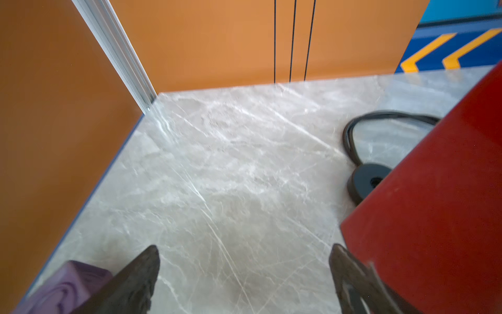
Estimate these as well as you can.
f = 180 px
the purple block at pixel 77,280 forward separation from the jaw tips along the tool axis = 1.1 inches
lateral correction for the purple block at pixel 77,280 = Left
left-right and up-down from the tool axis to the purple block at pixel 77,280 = 5.8 inches to the left / 3.0 inches down
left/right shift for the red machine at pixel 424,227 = 4.3 inches to the right
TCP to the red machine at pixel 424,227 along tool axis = 0.6 inches
